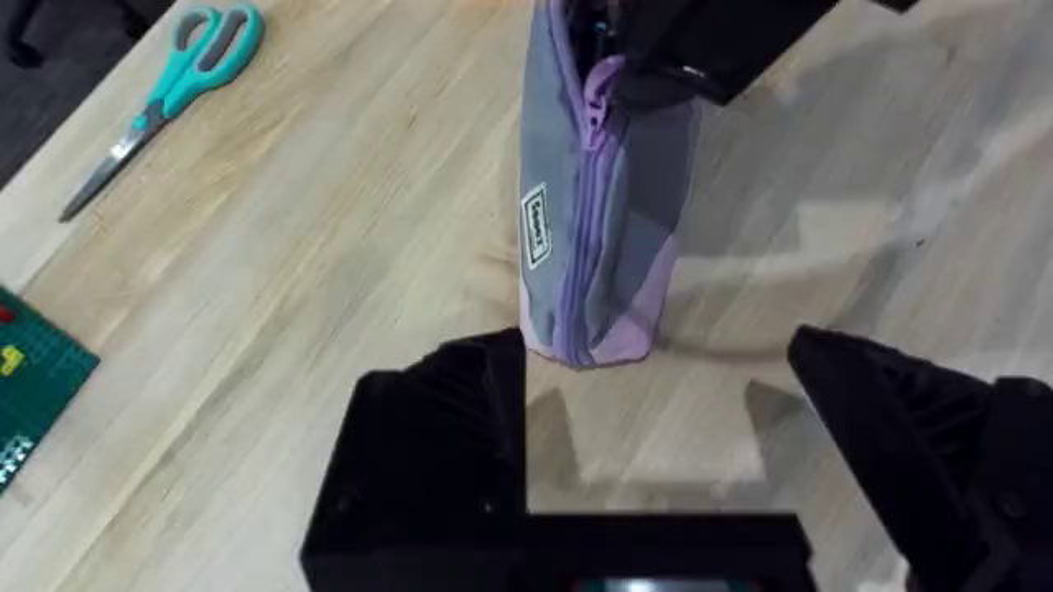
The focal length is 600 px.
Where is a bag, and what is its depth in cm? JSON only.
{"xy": [604, 153], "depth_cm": 25.3}
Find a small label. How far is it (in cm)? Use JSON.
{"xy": [535, 206], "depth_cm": 29.6}
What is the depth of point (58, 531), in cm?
35.2
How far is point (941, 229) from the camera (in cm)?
31.1
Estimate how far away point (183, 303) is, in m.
0.39
